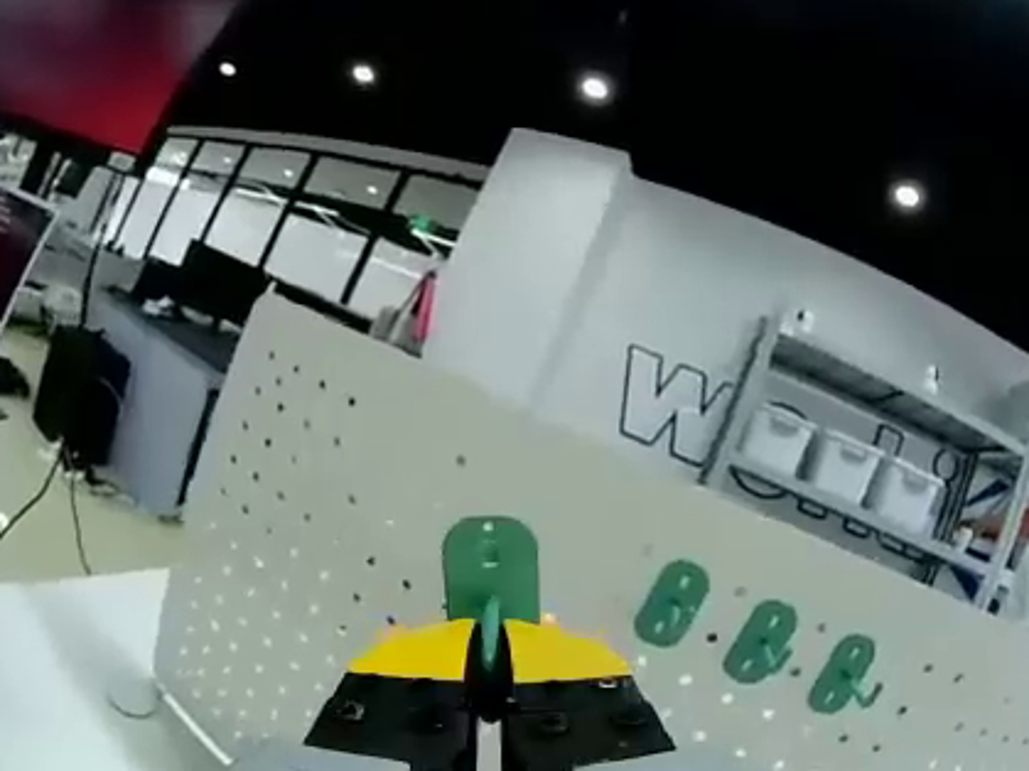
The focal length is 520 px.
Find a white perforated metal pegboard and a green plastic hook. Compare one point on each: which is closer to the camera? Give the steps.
White perforated metal pegboard: at (347, 538), depth ≈ 28.6 cm
Green plastic hook: at (485, 575), depth ≈ 12.7 cm
Depths: 12.7 < 28.6
Answer: green plastic hook
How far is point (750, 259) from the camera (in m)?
2.498
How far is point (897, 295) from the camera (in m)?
2.184
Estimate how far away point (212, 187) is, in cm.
461.5
